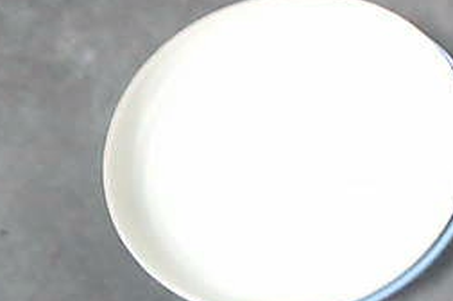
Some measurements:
For the white plate, the width is 199 millimetres.
